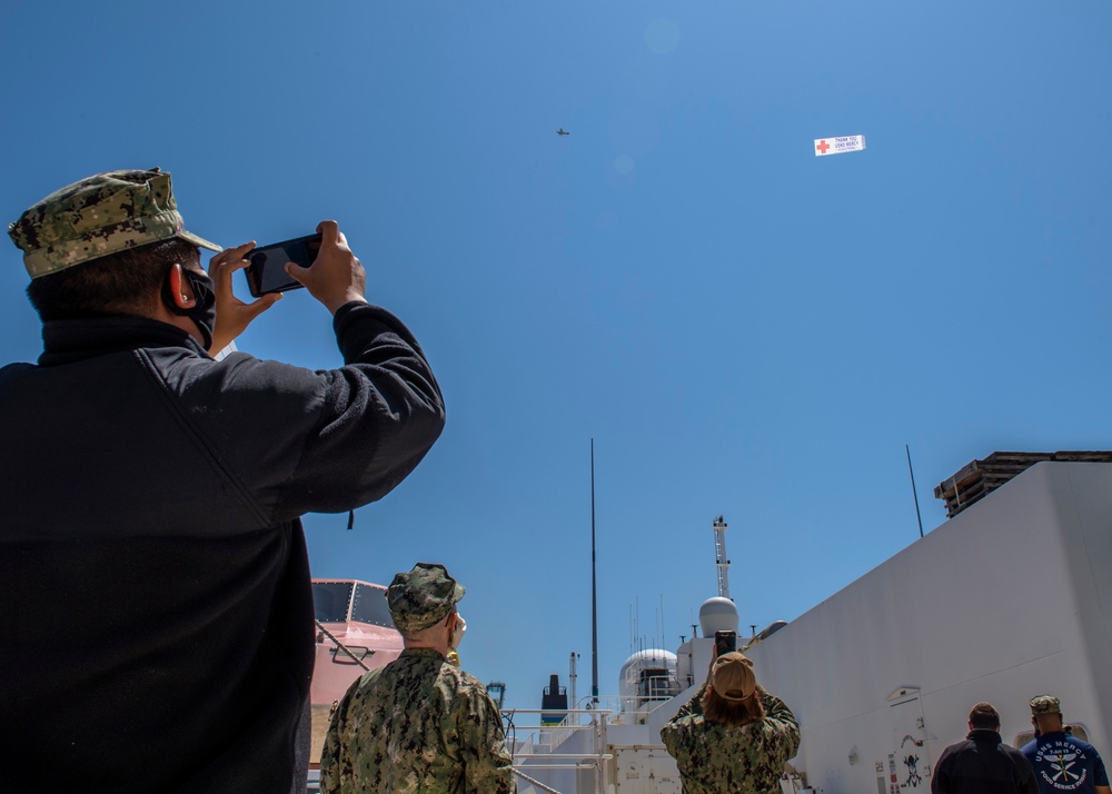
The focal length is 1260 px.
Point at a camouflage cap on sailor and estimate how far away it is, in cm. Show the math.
Location: (99, 221)
Endpoints: (12, 239), (175, 204)
Size in pixels = √((175 − 12)² + (239 − 204)²) = 167 px
Physical size ≈ 20.3 cm
Depth = focal length × physical size / size in pixels = 1260 × 20.3 / 167 = 153.2 cm
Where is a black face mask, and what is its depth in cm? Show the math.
Location: (199, 304)
Endpoints: (181, 268), (211, 345)
Size in pixels = √((211 − 181)² + (345 − 268)²) = 83 px
Physical size ≈ 10.6 cm
Depth = focal length × physical size / size in pixels = 1260 × 10.6 / 83 = 160.9 cm
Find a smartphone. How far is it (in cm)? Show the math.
Location: (276, 265)
Endpoints: (247, 285), (319, 238)
Size in pixels = √((319 − 247)² + (285 − 238)²) = 86 px
Physical size ≈ 12.4 cm
Depth = focal length × physical size / size in pixels = 1260 × 12.4 / 86 = 181.7 cm
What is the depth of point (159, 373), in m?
1.43
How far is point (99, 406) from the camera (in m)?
1.41
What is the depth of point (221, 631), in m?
1.43
